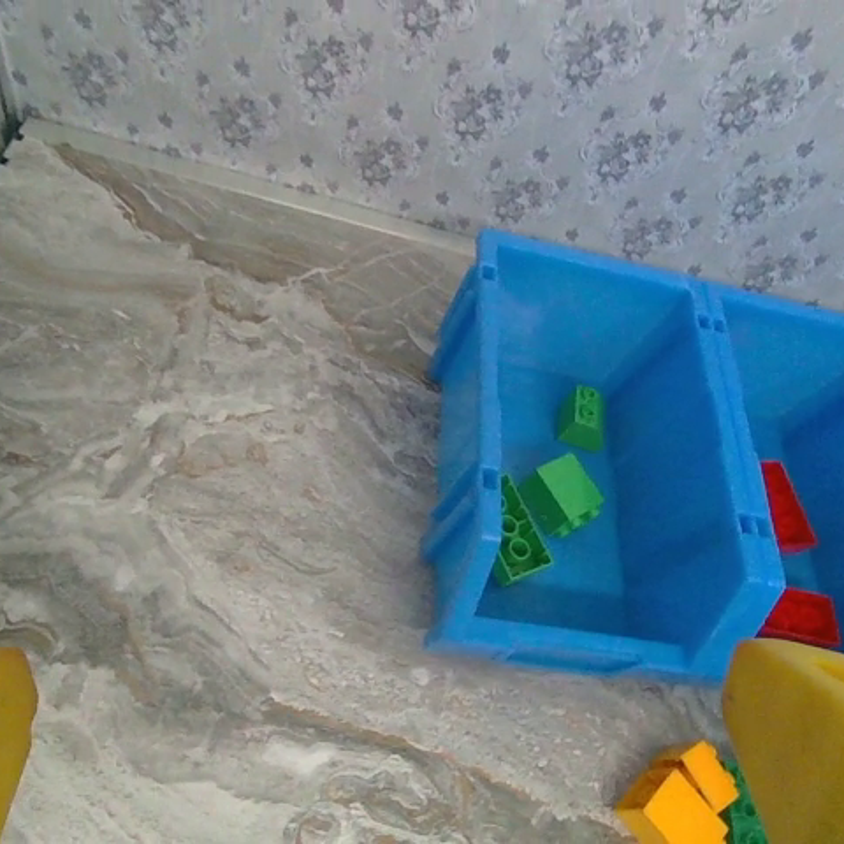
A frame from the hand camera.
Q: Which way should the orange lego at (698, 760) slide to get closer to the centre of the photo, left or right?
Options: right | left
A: left
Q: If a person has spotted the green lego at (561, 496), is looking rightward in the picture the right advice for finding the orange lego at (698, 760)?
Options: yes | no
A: yes
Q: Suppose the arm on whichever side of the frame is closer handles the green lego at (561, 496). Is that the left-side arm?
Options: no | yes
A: no
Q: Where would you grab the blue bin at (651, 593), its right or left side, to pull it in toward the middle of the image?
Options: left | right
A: left
